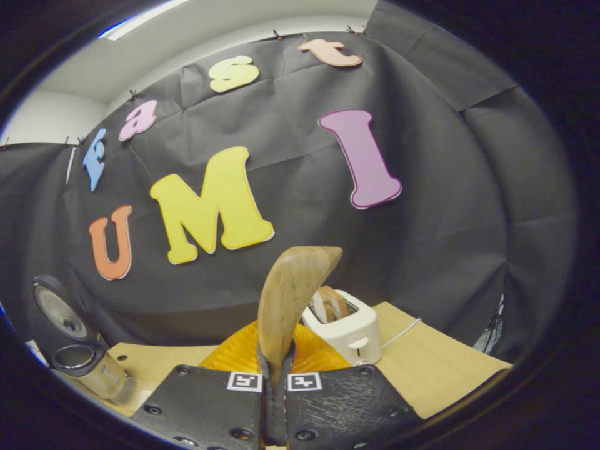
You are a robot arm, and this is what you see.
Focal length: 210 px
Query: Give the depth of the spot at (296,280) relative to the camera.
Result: 8.7 centimetres.
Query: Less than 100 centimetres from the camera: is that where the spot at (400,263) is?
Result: Yes.
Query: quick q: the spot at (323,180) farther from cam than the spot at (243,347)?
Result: Yes.
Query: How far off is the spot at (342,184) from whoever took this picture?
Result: 50.9 centimetres.
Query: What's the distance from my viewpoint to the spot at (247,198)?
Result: 52.0 centimetres.
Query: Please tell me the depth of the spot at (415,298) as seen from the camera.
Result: 56.5 centimetres.
